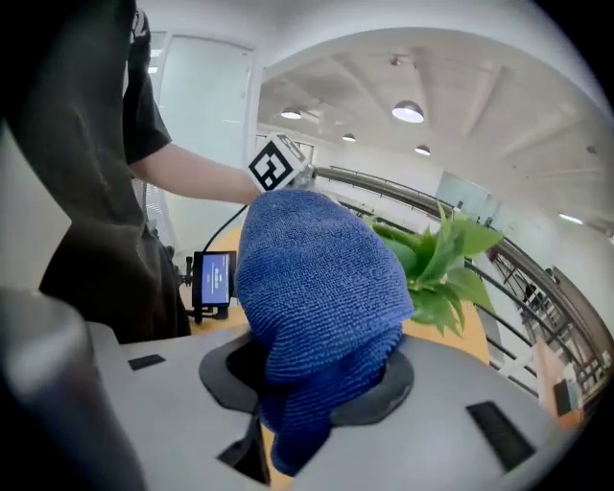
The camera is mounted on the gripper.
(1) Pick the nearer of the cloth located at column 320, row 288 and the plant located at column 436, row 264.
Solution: The cloth
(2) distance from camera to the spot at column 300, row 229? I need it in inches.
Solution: Approx. 3.2 in
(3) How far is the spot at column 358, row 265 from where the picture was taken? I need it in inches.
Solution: Approx. 2.7 in
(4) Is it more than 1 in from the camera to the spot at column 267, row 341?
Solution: Yes
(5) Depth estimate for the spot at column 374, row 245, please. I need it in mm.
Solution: Approx. 73 mm
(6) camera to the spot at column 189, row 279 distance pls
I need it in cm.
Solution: Approx. 23.7 cm
